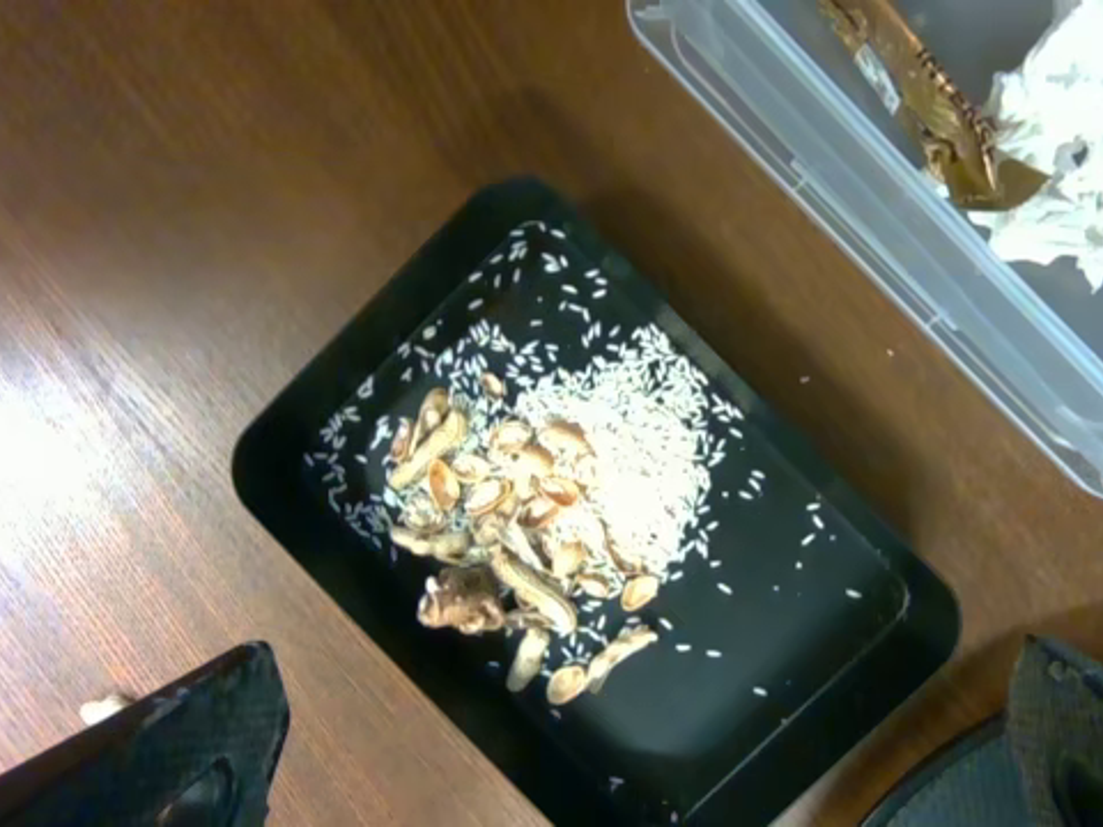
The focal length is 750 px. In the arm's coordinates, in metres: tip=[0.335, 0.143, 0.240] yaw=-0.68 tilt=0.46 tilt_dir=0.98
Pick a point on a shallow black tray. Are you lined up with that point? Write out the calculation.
Shallow black tray: pixel (679, 747)
Spot straight below the gripper: (675, 494)
Error right in the image ≈ 0.002 m
Error up in the image ≈ -0.118 m
Image right, in the arm's axes = (cos(yaw), sin(yaw)) = (cos(-0.68), sin(-0.68)) = (0.778, -0.629)
Image up, in the arm's axes = (-sin(yaw), cos(yaw)) = (0.629, 0.778)
Move = error right × image right + error up × image up = 0.002 × (0.778, -0.629) + (-0.118) × (0.629, 0.778) = (-0.073, -0.093) m
Goal = tip + move = (0.335, 0.143) + (-0.073, -0.093) = (0.262, 0.050) m
Distance to move = √((-0.073)² + (-0.093)²) = 0.118 m
Lined up (within 0.02 m)? 0.118 ≥ 0.02, so no
